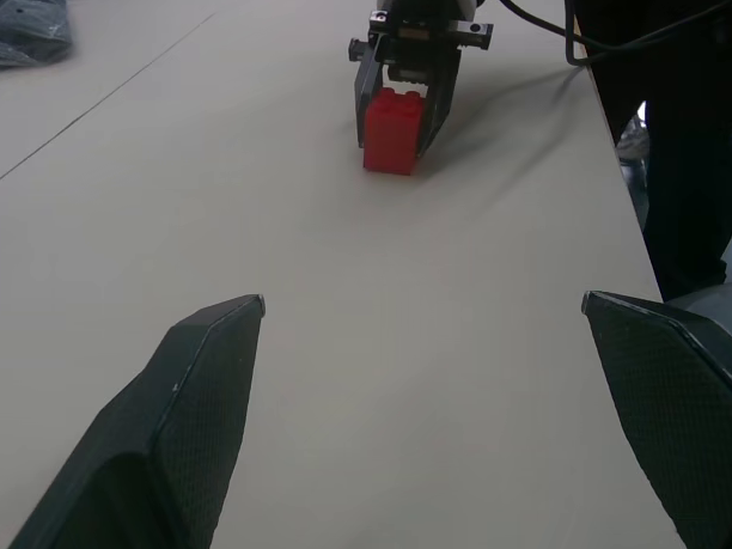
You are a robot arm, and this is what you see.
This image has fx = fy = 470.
20 cm: is the point at column 639, row 416 farther than that from the camera?
a) No b) Yes
a
Guess how far the point at column 487, row 200 is from the lens.
a) 27.1 cm b) 17.6 cm c) 11.5 cm
a
Estimate how far from the lens the point at column 13, row 67 is.
a) 86.5 cm b) 41.0 cm c) 182.5 cm
b
Give me the range from the camera to the point at column 374, row 105.
a) 15.6 cm b) 27.1 cm
b
Is the point at column 209, row 511 further away from the camera than the point at column 451, row 189?
a) Yes b) No
b
